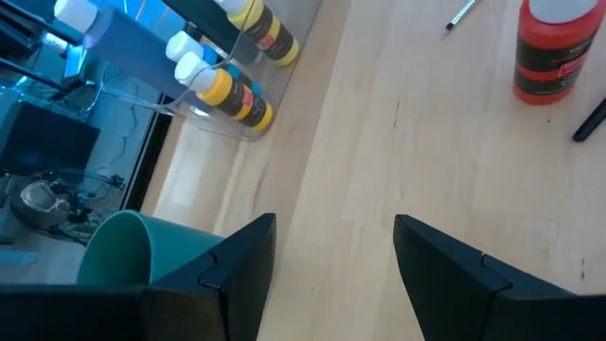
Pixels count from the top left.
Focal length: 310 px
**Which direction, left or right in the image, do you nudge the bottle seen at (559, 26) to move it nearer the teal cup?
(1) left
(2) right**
(1) left

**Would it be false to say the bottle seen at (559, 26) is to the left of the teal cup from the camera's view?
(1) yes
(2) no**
(1) yes

